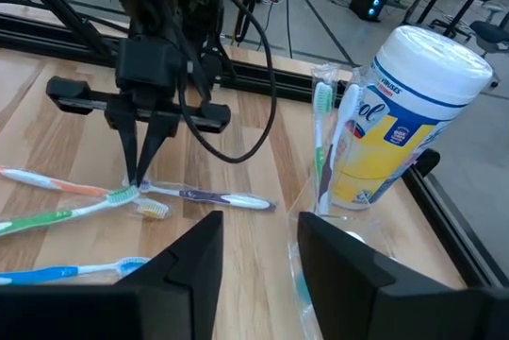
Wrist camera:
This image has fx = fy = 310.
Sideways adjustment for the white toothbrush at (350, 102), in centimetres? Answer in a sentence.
The lateral shift required before the jaws line up with the white toothbrush at (350, 102) is 9.0cm to the right.
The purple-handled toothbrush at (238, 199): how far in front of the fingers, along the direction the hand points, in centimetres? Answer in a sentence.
To be level with the purple-handled toothbrush at (238, 199), the gripper must still advance 24.1cm.
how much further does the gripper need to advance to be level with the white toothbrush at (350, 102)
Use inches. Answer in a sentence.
Ignoring sideways offset, the white toothbrush at (350, 102) is ahead of the fingertips along the gripper's axis by 6.6in.
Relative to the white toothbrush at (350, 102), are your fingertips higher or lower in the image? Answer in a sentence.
In the image, the fingertips appear lower than the white toothbrush at (350, 102).
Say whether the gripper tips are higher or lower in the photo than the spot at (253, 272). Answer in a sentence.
In the photo, the gripper tips appear higher than the spot at (253, 272).
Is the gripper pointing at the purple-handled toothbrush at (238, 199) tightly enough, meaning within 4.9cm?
No.
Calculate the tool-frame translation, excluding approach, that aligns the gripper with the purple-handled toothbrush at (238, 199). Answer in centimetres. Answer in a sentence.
To line the gripper up with the purple-handled toothbrush at (238, 199) in its own frame, it should move 0.2cm to the left and 10.8cm down.
